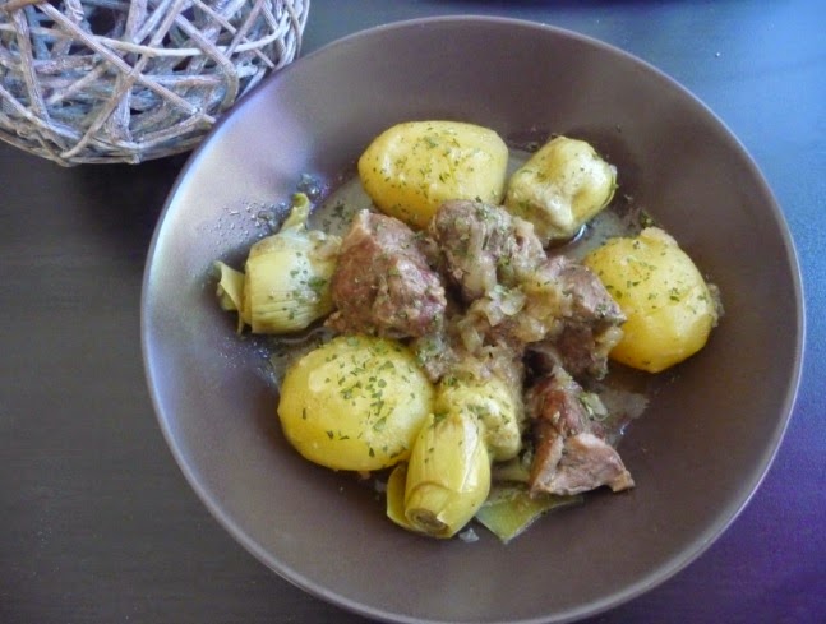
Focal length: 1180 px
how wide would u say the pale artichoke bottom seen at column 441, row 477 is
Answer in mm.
33
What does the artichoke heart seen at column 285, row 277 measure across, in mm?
41
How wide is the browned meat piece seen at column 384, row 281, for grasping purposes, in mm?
40
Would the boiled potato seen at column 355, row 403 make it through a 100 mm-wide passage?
yes
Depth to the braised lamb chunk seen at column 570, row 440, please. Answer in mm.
445
